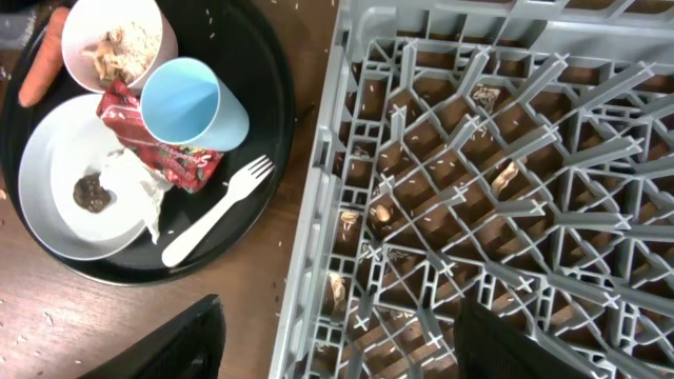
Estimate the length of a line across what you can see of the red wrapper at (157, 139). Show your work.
Real size ~ 12.9 cm
Edges: (102, 99), (208, 176)
Size in the image = sqrt((208 - 102)**2 + (176 - 99)**2) = 131 px
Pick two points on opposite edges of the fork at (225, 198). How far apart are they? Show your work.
Real size ~ 16.1 cm
Edges: (163, 262), (267, 157)
Size in the image = sqrt((267 - 163)**2 + (262 - 157)**2) = 148 px
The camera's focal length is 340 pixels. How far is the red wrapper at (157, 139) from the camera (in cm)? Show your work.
Distance = focal length * real size / size in the image = 340 * 12.9 / 131 = 33.5 cm
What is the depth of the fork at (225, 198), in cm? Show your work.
Distance = focal length * real size / size in the image = 340 * 16.1 / 148 = 37.0 cm
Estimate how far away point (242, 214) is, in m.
0.360
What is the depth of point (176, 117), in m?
0.331
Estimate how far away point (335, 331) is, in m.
0.329
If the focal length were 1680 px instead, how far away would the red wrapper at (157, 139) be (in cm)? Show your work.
Distance = focal length * real size / size in the image = 1680 * 12.9 / 131 = 165.4 cm
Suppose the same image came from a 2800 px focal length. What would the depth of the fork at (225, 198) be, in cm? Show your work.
Distance = focal length * real size / size in the image = 2800 * 16.1 / 148 = 304.6 cm
